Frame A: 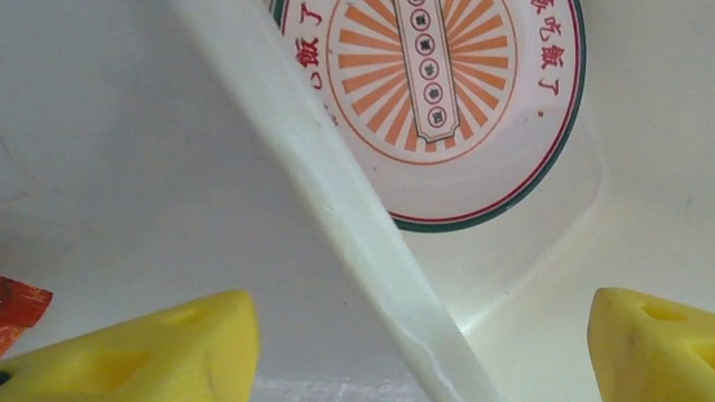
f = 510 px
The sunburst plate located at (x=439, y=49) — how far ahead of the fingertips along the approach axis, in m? 0.188 m.
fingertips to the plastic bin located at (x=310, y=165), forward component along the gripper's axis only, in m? 0.009 m.
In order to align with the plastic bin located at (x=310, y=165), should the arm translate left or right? Left.
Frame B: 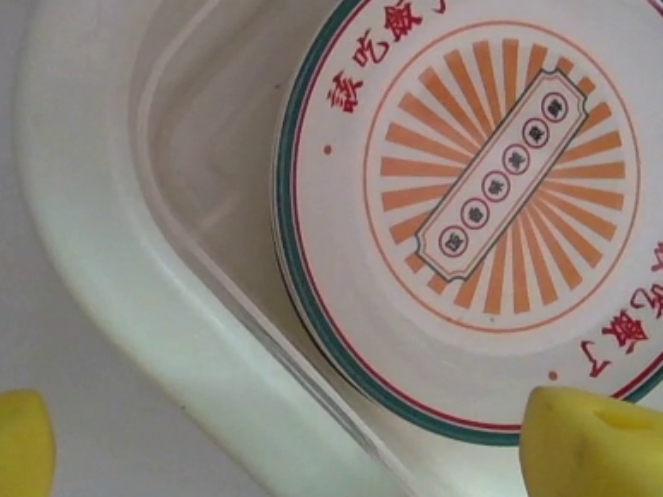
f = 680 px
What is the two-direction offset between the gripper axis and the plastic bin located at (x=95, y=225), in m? 0.025 m to the left, 0.028 m up.
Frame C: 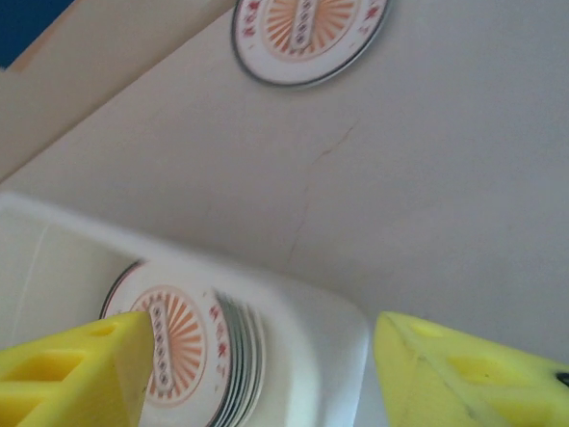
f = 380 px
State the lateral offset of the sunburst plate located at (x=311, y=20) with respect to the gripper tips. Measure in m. 0.049 m to the right.
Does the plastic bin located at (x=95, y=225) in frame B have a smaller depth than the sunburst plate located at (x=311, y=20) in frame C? Yes.
